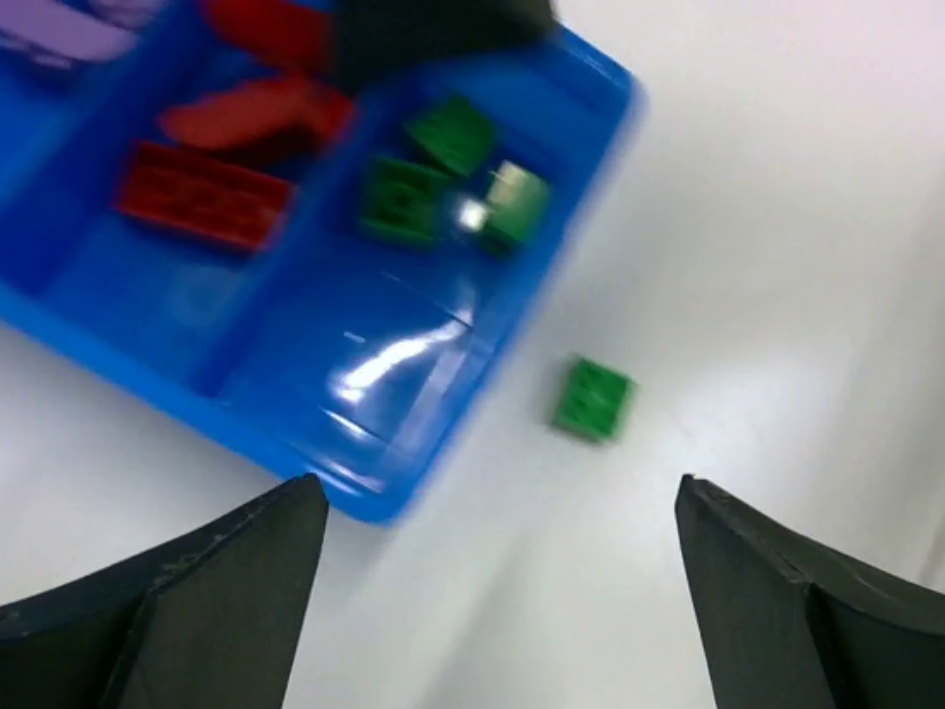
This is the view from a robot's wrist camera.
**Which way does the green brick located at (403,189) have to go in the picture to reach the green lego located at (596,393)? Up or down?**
Down

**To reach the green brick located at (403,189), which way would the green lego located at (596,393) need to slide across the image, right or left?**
Left

